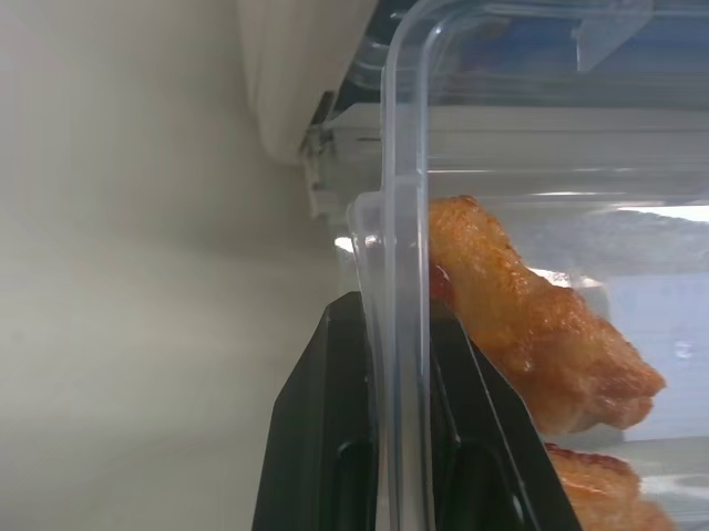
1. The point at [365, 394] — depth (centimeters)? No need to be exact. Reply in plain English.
The point at [365, 394] lies at roughly 6 centimeters from the camera.
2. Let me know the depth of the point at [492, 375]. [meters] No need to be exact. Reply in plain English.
The point at [492, 375] has a depth from the camera of 0.07 meters.
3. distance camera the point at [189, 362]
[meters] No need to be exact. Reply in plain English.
The distance from the camera to the point at [189, 362] is 0.15 meters.
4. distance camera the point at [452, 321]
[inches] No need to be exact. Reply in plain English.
The camera sees the point at [452, 321] at a depth of 3 inches.
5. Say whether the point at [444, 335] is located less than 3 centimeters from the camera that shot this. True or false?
false
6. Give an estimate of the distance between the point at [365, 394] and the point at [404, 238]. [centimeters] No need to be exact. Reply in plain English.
The point at [365, 394] and the point at [404, 238] are 3 centimeters apart.
